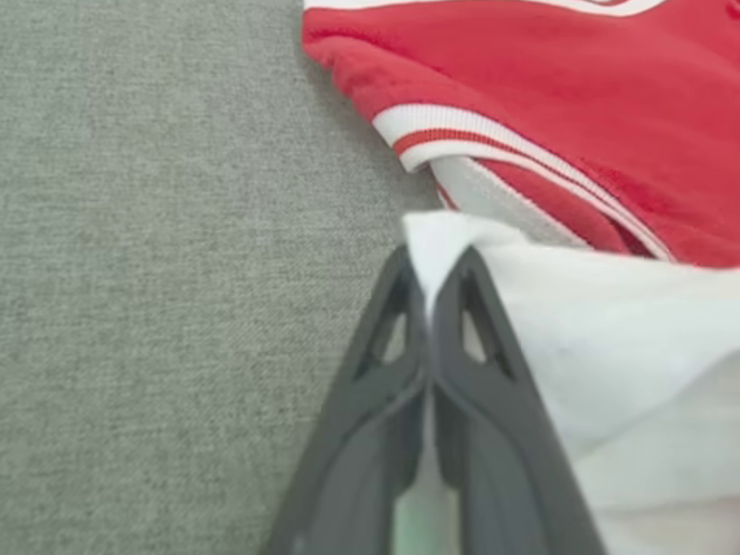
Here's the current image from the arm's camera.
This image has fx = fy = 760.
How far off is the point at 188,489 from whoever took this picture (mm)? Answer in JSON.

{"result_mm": 135}

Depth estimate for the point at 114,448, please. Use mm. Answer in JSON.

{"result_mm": 137}

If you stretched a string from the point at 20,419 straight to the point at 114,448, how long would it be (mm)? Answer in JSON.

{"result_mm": 17}

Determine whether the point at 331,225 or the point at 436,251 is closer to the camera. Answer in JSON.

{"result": "point at 436,251"}

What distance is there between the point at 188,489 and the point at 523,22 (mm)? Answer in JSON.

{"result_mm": 159}

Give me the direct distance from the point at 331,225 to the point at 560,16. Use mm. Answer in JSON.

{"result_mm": 105}

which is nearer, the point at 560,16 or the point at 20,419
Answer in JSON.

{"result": "point at 20,419"}

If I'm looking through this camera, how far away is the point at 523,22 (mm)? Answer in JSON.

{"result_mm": 219}

